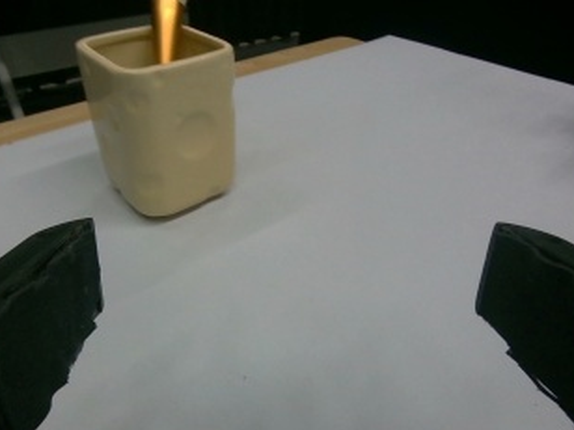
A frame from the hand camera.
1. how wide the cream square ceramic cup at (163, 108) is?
The cream square ceramic cup at (163, 108): about 9.7cm.
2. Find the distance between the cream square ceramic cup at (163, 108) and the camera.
Depth: 23.9cm.
